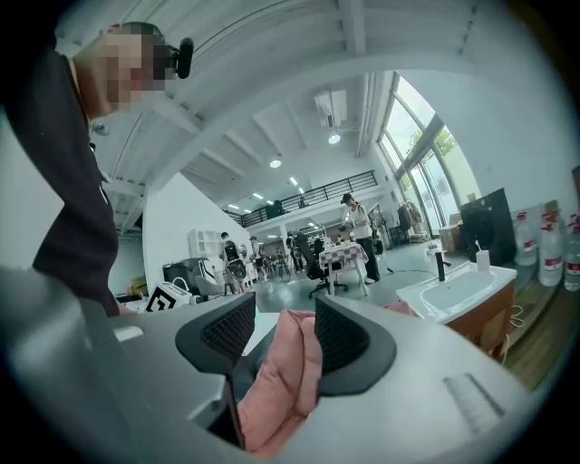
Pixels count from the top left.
From the camera's point of view, is point (164,206) more than 180cm away?
yes
How far does point (293,192) lie from the point of view of this shot (cm)?
roughly 720cm
Can you estimate how far point (293,192) is from point (207,208) (cm)?
roughly 448cm
